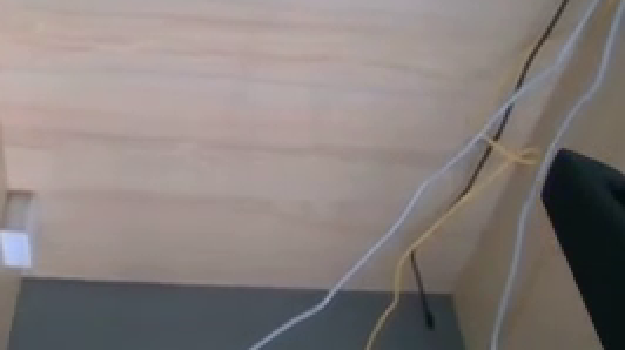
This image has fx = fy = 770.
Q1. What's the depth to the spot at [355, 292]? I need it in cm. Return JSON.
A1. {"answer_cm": 133.7}

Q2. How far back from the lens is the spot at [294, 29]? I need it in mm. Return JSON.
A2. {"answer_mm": 988}

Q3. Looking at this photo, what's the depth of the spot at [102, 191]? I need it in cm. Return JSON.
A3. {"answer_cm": 112.8}

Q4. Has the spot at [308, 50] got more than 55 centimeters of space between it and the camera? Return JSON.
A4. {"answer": true}

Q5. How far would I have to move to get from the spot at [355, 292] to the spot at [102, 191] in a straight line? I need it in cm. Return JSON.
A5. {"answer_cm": 46.3}

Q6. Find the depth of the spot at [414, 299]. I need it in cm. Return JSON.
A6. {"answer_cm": 134.9}

